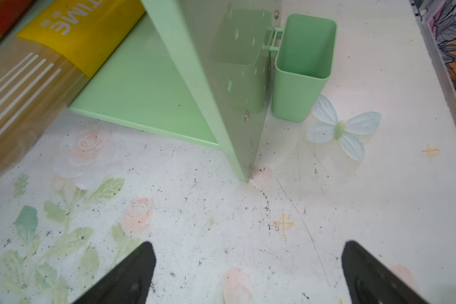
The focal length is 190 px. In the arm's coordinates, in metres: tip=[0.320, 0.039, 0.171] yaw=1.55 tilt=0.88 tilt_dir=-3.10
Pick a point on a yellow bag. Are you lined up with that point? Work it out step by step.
Yellow bag: pixel (53, 49)
Going straight down, the gripper lands at: (256, 239)
Error right in the image ~ -0.168 m
Error up in the image ~ 0.147 m
Image right, in the arm's axes = (cos(yaw), sin(yaw)) = (cos(1.55), sin(1.55)) = (0.021, 1.000)
Image up, in the arm's axes = (-sin(yaw), cos(yaw)) = (-1.000, 0.021)
Move = error right * image right + error up * image up = -0.168 * (0.021, 1.000) + 0.147 * (-1.000, 0.021) = (-0.151, -0.165) m
Goal = tip + move = (0.320, 0.039) + (-0.151, -0.165) = (0.169, -0.126) m
Length of the move = sqrt((-0.151)**2 + (-0.165)**2) = 0.224 m
Lined up (within 0.02 m)? 0.224 >= 0.02, so no
